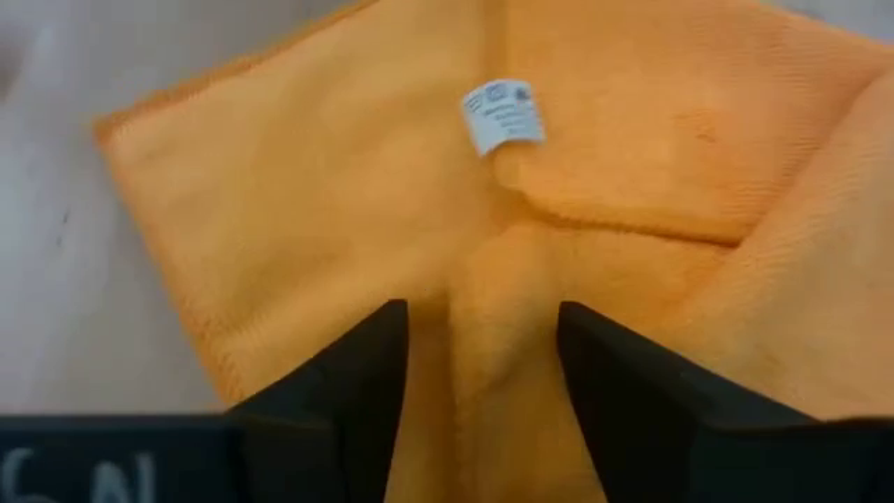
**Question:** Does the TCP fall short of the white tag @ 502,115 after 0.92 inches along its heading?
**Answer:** Yes.

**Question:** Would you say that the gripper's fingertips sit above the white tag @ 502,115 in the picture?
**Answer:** No.

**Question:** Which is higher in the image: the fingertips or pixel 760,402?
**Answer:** The fingertips.

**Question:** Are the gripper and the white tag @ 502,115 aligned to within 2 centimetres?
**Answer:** No.

